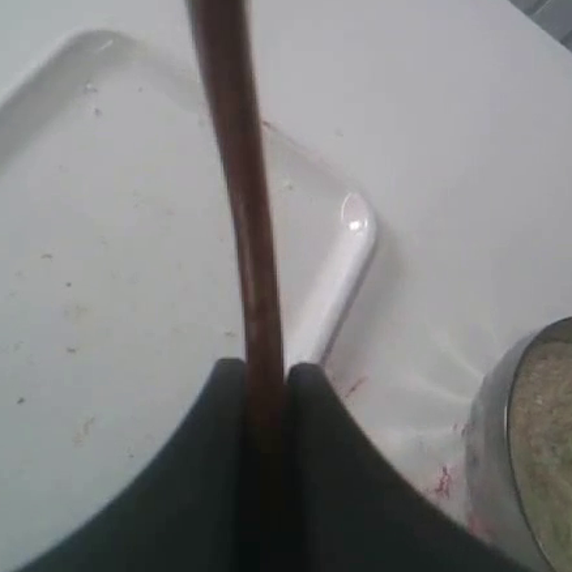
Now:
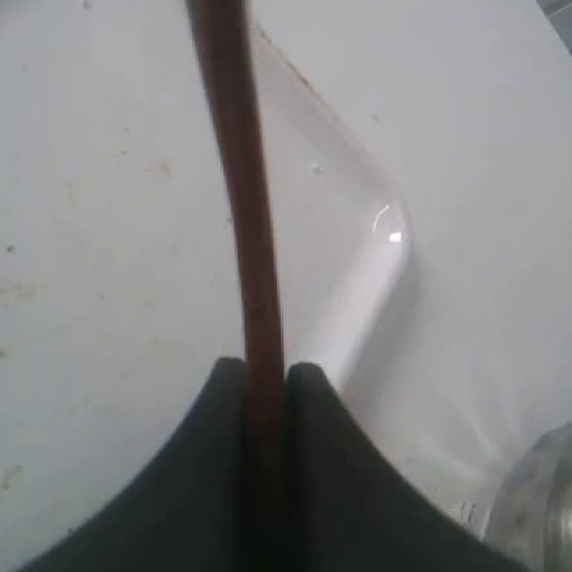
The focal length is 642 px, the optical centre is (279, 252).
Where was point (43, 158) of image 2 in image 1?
[83, 221]
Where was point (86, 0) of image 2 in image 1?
[96, 109]
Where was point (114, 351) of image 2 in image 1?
[148, 341]
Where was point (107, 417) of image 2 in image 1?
[148, 384]
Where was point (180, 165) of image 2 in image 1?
[182, 205]
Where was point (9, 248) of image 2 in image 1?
[68, 284]
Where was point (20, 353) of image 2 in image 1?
[84, 350]
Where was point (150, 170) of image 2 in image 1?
[159, 213]
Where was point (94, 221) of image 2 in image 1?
[123, 256]
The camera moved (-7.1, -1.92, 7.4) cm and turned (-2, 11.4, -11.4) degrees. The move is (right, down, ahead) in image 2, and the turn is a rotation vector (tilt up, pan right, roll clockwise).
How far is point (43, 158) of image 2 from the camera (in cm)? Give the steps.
Match in image 1: (83, 221)
Lens distortion: small
Corrected for the turn = (83, 221) rotated by (2, -11.4, 11.4) degrees = (-54, 140)
Shift in x = -54 − 43 = -97 px
Pixels from centre = -54 − 279 = -333 px
Depth = (focal length × move right − pixels from centre × move ahead) ÷ shift = (642 × (-7.1) − (-333) × 7.4) ÷ (-97) = (-4558.2 − (-2464.2)) ÷ (-97) = -2094 ÷ (-97) = 21.6 cm
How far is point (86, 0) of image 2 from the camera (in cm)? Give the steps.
Match in image 1: (96, 109)
Lens distortion: small
Corrected for the turn = (96, 109) rotated by (2, -11.4, 11.4) degrees = (-16, 23)
Shift in x = -16 − 86 = -102 px
Pixels from centre = -16 − 279 = -295 px
Depth = (focal length × move right − pixels from centre × move ahead) ÷ shift = (642 × (-7.1) − (-295) × 7.4) ÷ (-102) = (-4558.2 − (-2183)) ÷ (-102) = -2375.2 ÷ (-102) = 23.3 cm
